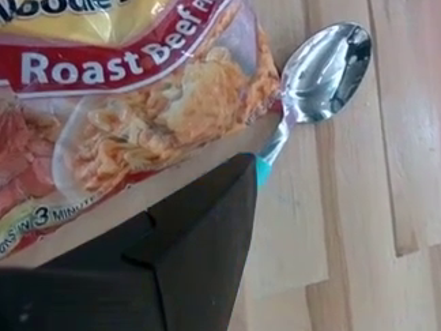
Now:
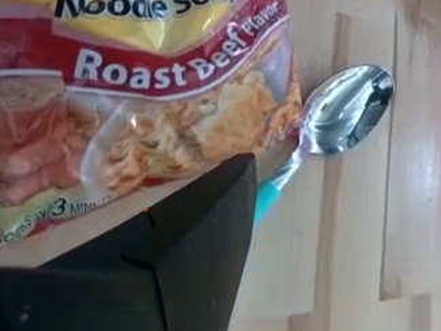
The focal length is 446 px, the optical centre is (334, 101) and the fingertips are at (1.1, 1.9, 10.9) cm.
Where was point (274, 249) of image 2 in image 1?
[276, 224]
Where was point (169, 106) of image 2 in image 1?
[130, 97]
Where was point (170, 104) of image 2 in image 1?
[131, 94]
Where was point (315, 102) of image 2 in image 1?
[291, 71]
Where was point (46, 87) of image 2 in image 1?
out of view
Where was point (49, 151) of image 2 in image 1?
[14, 162]
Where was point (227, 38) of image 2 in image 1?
[180, 18]
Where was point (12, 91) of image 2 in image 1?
out of view
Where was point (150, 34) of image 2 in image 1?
[95, 27]
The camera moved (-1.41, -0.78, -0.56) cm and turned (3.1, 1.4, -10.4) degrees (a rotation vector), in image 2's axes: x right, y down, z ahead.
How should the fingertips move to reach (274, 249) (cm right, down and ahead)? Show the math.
Match in image 1: (276, 224)
Lens distortion: small
With the camera's turn undone = (276, 224) rotated by (-3.1, -1.4, 10.4) degrees = (240, 237)
Disparity in x = 240 - 274 = -34 px
Pixels from centre = 240 - 334 = -94 px
Depth = (focal length * move right - pixels from centre * move ahead) / disparity = (446 * (-1.41) - (-94) * (-0.56)) / (-34) = (-628.86 - 52.64) / (-34) = -681.5 / (-34) = 20.0 cm
Right of the camera = (x - centre x) * depth / focal length = (274 - 334) * 20.0 / 446 = -2.7 cm
Down from the camera = (y - centre y) * depth / focal length = (249 - 101) * 20.0 / 446 = 6.6 cm
From the fingertips = (right, down, depth) - fingertips = (-2.7, 6.6, 20.0) - (1.1, 1.9, 10.9) = (-3.8, 4.7, 9.1) cm
Is that point where the fingertips would close? no
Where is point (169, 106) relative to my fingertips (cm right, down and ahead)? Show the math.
Match in image 1: (130, 97)
Lens distortion: small
With the camera's turn undone = (130, 97) rotated by (-3.1, -1.4, 10.4) degrees = (119, 83)
Disparity in x = 119 - 169 = -50 px
Pixels from centre = 119 - 334 = -215 px
Depth = (focal length * move right - pixels from centre * move ahead) / disparity = (446 * (-1.41) - (-215) * (-0.56)) / (-50) = (-628.86 - 120.4) / (-50) = -749.26 / (-50) = 15.0 cm
Right of the camera = (x - centre x) * depth / focal length = (169 - 334) * 15.0 / 446 = -5.5 cm
Down from the camera = (y - centre y) * depth / focal length = (106 - 101) * 15.0 / 446 = 0.2 cm
From the fingertips = (right, down, depth) - fingertips = (-5.5, 0.2, 15.0) - (1.1, 1.9, 10.9) = (-6.6, -1.7, 4.1) cm
Is that point where the fingertips would close? no
